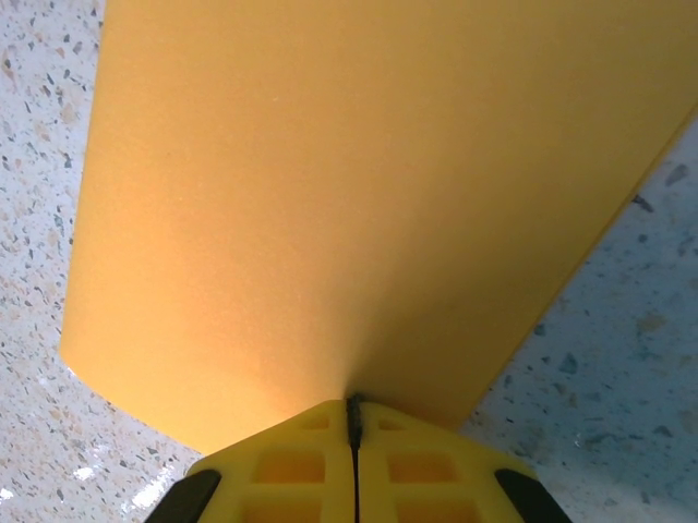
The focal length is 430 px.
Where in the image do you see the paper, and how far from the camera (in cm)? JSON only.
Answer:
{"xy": [359, 195], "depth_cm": 7.6}

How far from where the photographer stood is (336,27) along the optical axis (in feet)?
0.225

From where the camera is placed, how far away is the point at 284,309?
9.0 centimetres

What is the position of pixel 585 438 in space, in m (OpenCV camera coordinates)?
(0.042, 0.031, 0.075)

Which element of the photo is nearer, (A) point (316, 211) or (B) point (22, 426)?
(A) point (316, 211)

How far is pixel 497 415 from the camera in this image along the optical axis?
0.080 meters

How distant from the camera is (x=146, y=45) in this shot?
0.083m

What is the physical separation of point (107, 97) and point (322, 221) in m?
0.056

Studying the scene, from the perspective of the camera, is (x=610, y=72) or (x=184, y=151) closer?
(x=610, y=72)

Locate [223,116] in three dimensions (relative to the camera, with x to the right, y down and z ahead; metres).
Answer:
(-0.024, -0.029, 0.081)

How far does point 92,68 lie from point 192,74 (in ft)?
0.092

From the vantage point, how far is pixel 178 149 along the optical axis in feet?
0.288

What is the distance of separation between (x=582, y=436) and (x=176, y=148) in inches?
3.76

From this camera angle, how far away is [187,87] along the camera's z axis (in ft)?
0.271

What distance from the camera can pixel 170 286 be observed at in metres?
0.101

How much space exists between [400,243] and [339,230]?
1.2 cm

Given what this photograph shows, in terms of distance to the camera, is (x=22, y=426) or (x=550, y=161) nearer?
(x=550, y=161)

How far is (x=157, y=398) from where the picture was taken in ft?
0.382
